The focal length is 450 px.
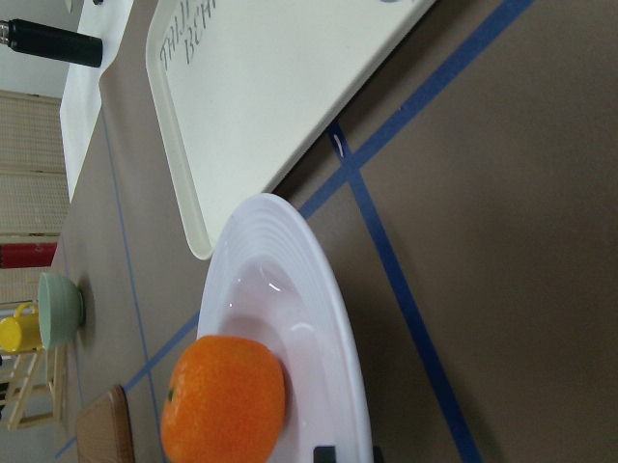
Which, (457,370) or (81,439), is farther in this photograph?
(81,439)

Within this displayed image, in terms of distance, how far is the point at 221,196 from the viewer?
1.202ft

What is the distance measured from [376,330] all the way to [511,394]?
0.074 metres

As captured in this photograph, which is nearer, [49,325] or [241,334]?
[241,334]

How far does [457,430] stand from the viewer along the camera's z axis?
0.650 ft

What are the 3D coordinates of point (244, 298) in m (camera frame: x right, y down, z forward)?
(-0.038, 0.040, 0.261)

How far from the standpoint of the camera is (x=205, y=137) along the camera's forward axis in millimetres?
390

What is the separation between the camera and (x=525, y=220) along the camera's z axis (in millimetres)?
173

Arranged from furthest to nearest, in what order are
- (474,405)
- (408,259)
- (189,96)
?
(189,96) → (408,259) → (474,405)

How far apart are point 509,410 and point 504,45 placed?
146 millimetres

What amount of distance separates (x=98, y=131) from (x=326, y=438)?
0.639m

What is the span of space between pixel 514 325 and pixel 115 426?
59.7cm

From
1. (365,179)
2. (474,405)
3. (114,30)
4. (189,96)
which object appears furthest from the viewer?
(114,30)

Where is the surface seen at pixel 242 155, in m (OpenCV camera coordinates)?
(-0.051, -0.056, 0.338)

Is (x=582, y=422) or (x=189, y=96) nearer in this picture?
(x=582, y=422)

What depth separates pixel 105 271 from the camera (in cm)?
66.8

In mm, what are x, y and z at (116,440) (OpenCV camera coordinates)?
(-266, 289, 610)

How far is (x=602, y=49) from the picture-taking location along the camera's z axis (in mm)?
151

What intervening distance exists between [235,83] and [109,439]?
1.839 feet

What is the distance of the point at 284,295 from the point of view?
9.12 inches

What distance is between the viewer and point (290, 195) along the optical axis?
295mm

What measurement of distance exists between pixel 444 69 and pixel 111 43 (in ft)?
3.407

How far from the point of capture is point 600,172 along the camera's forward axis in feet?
0.501
